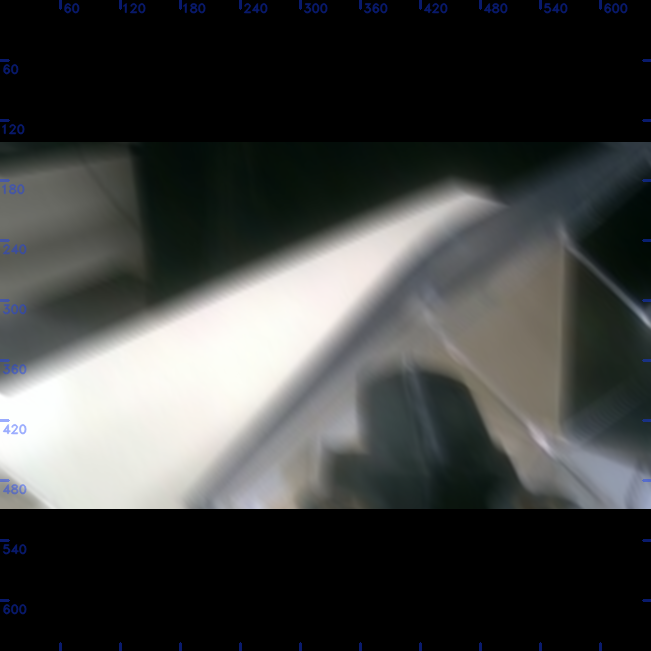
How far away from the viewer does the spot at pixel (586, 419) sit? 0.307 m
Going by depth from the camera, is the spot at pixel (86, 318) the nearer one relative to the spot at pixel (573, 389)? no
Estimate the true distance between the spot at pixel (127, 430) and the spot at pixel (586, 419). 0.254 m
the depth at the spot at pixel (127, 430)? 0.134 m
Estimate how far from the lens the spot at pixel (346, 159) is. 1.109 m
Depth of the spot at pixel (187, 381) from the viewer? 0.151 m
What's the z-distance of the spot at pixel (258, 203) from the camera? 1.331 m
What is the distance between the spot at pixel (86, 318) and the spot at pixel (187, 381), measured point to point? 1.983 m
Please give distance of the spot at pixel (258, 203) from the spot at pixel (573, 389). 1.094 m
